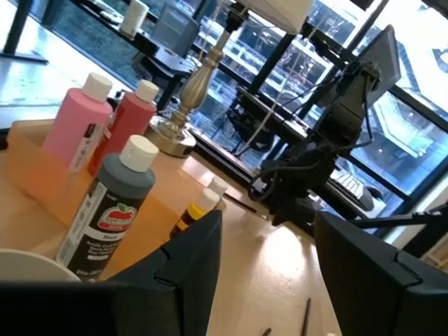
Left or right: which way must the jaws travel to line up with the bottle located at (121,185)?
left
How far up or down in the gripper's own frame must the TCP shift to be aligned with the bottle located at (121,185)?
down: 4.4 centimetres
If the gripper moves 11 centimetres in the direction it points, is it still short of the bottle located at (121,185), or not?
yep
